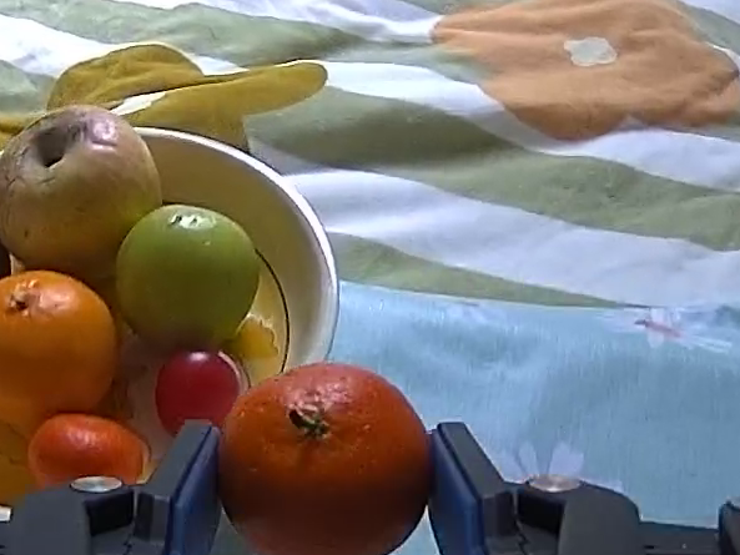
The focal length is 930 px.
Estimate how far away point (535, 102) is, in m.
0.744
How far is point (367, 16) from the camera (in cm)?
86.4
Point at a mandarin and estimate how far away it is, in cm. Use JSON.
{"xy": [87, 449], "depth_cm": 28.9}
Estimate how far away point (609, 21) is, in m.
0.840
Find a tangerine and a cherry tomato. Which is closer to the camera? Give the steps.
Tangerine: pixel (325, 468), depth ≈ 12.3 cm
Cherry tomato: pixel (200, 387), depth ≈ 31.8 cm
Depths: 12.3 < 31.8
Closer to the camera: tangerine
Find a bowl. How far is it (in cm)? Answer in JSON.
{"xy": [306, 255], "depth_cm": 36.3}
